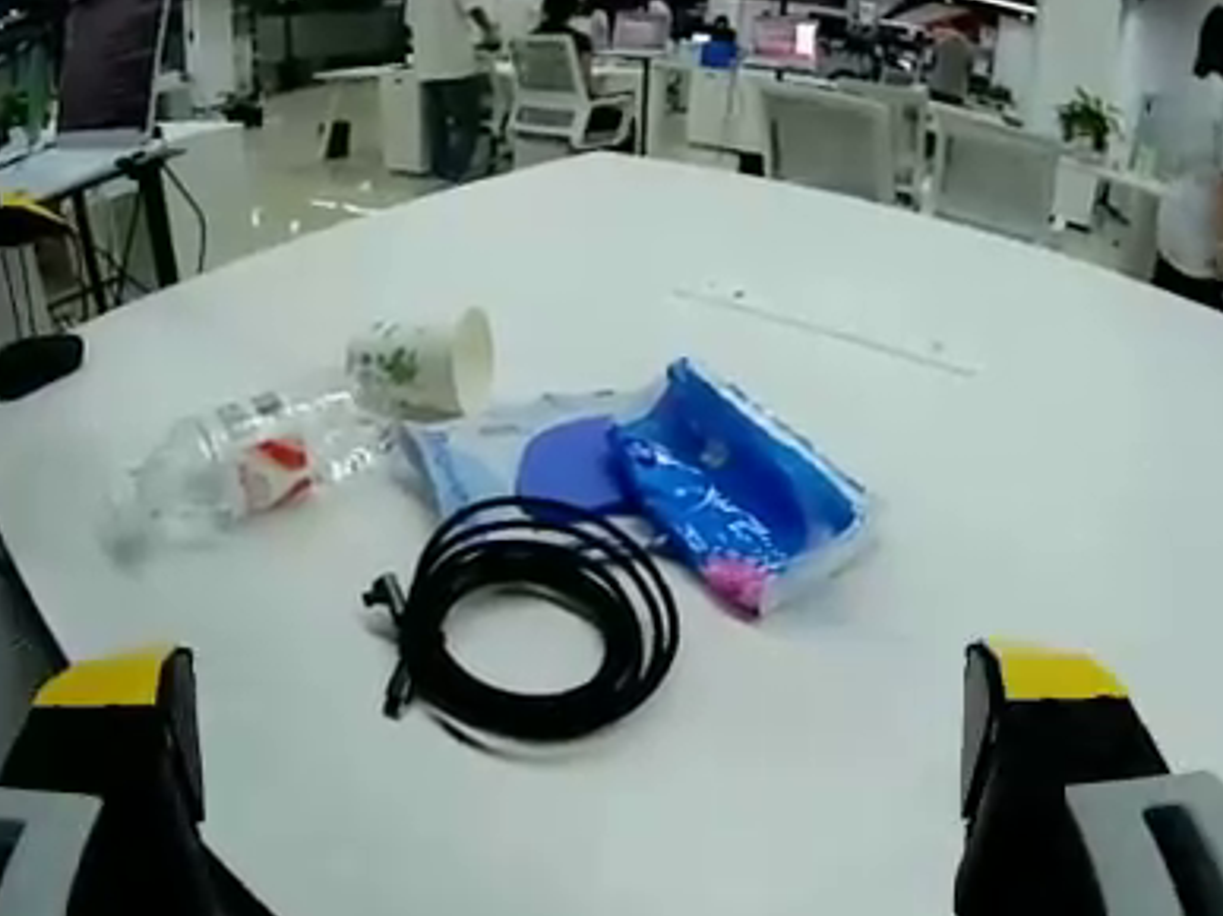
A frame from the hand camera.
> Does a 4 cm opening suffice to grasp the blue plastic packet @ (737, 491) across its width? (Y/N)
N
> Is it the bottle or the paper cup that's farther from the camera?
It's the paper cup.
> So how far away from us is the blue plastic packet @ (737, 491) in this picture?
It's about 33.1 cm away.
